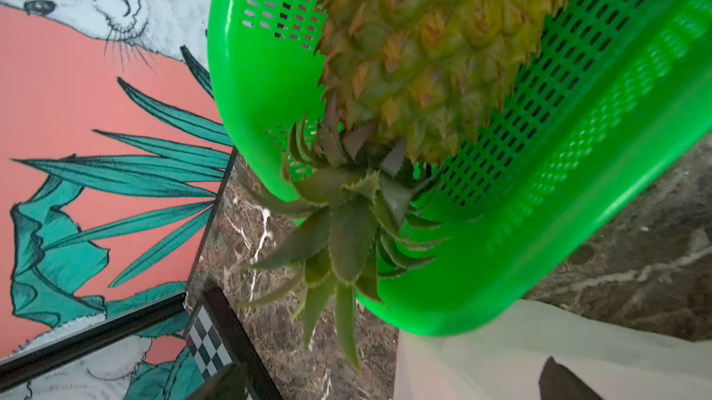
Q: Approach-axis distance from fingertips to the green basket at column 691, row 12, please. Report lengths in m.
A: 0.094m
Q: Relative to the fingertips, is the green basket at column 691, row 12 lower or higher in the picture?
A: higher
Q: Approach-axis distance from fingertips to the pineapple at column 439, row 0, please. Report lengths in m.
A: 0.071m
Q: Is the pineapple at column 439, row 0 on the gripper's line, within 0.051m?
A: no
